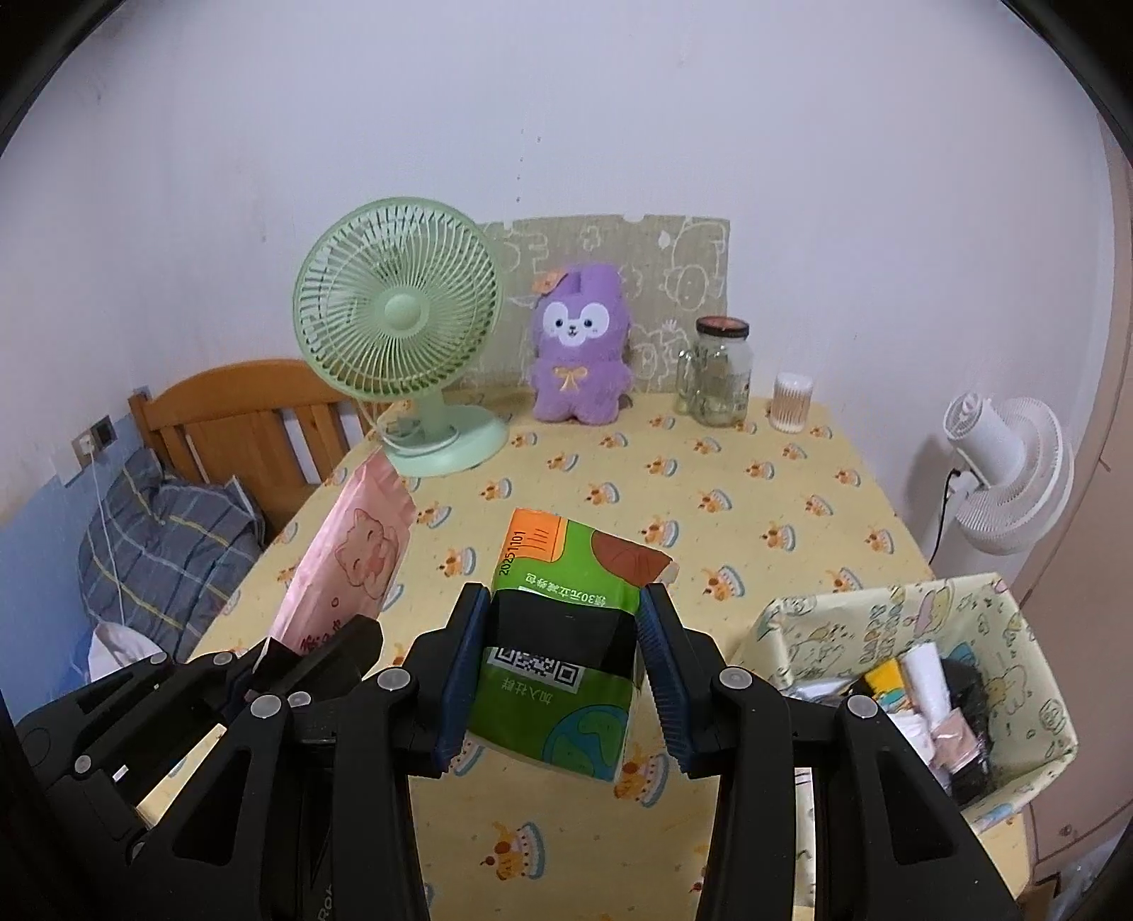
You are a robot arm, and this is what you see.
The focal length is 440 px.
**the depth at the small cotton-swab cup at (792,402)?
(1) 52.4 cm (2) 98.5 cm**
1

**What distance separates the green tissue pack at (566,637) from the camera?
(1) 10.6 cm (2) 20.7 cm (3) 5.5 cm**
1

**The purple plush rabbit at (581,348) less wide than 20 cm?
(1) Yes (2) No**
1

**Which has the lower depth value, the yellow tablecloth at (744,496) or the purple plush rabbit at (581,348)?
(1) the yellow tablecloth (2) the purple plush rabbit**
1

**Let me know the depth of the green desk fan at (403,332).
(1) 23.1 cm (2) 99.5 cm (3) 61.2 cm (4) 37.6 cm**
4

